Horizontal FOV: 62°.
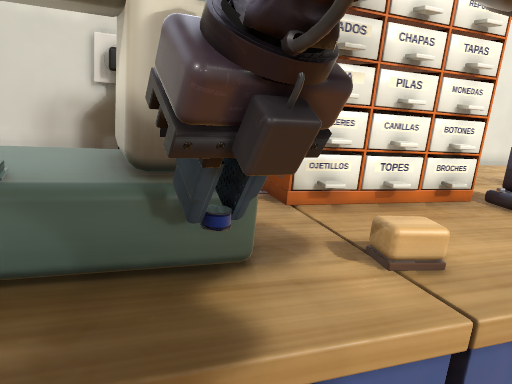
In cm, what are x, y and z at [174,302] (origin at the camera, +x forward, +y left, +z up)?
(28.8, 5.5, -7.5)

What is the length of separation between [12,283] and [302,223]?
29.7 cm

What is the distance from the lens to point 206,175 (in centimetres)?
24.0

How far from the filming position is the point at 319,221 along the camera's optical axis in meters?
0.504

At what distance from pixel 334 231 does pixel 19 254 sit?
0.310 metres

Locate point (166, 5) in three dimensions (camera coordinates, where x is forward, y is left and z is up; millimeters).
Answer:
(309, 65, 136)

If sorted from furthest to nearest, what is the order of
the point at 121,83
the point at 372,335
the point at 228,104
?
the point at 121,83, the point at 372,335, the point at 228,104

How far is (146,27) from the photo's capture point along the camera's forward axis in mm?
309

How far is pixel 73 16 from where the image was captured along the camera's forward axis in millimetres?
712

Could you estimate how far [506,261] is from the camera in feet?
1.408

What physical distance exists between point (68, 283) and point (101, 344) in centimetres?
8.1

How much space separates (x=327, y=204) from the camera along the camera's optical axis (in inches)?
22.88

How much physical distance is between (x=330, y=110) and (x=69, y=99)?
2.103 ft

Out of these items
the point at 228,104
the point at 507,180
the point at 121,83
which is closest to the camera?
the point at 228,104

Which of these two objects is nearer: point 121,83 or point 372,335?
point 372,335

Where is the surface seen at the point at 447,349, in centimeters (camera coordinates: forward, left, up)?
(29.8, -13.4, -11.1)

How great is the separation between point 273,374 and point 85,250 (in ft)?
0.518

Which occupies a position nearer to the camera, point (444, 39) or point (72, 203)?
point (72, 203)

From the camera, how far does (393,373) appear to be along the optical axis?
0.292m

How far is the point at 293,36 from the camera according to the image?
0.179m

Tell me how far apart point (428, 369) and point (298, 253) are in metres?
0.143

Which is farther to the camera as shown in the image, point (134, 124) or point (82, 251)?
point (134, 124)

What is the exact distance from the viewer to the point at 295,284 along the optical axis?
333 mm
